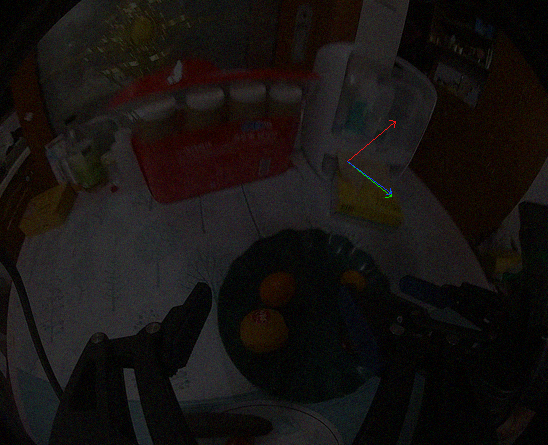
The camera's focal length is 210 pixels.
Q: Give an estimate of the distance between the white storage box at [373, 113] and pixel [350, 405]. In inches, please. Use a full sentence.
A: distance from the white storage box at [373, 113] to pixel [350, 405] is roughly 20.6 inches
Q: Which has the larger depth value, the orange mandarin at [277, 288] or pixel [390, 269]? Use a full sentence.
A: Comparing how far the orange mandarin at [277, 288] and pixel [390, 269] are from the camera, the farther is pixel [390, 269].
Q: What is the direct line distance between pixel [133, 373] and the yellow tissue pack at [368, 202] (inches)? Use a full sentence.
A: From pixel [133, 373] to the yellow tissue pack at [368, 202] it is 17.5 inches.
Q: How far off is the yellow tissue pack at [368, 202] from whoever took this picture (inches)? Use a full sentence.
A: From the viewpoint of this photo, the yellow tissue pack at [368, 202] is 13.1 inches away.
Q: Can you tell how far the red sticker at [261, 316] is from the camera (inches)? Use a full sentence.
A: The red sticker at [261, 316] has a depth from the camera of 8.2 inches.
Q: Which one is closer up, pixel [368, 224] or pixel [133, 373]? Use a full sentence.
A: Of pixel [368, 224] and pixel [133, 373], the one in front from the camera's view is pixel [133, 373].
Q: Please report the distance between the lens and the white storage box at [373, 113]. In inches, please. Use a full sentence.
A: The camera is separated from the white storage box at [373, 113] by 14.3 inches.
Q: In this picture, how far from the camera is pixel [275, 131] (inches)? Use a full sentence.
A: The range from the camera to pixel [275, 131] is 12.5 inches.
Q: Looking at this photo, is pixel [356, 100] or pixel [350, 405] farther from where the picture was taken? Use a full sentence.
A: Seen from the camera, of pixel [356, 100] and pixel [350, 405] the further one is pixel [356, 100].
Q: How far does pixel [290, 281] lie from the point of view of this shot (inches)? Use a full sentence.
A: The estimated depth of pixel [290, 281] from the camera is 9.9 inches.
